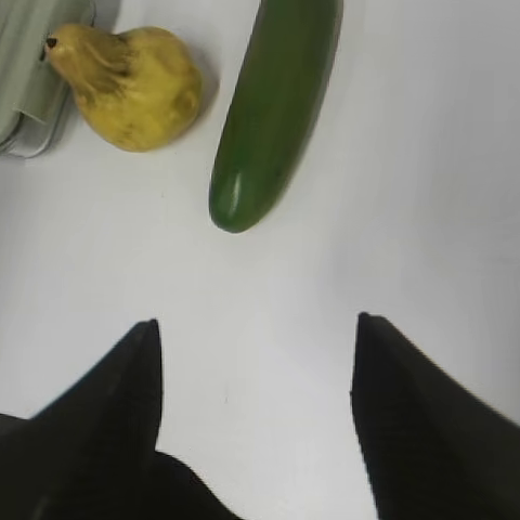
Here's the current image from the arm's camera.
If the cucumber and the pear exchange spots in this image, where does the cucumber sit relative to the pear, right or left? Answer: left
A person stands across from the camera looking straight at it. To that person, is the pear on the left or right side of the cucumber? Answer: right
